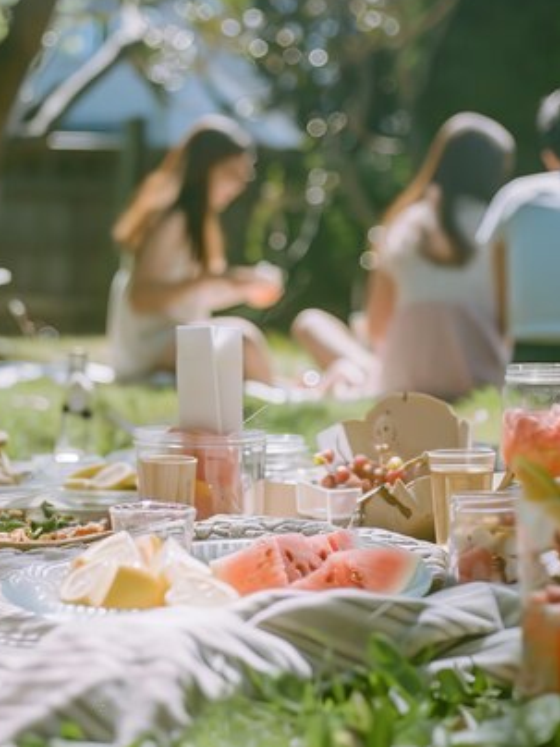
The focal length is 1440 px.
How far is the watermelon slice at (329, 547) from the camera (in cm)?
273.3
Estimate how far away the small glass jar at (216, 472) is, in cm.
317.8
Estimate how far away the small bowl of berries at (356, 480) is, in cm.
322.5
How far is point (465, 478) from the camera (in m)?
2.977
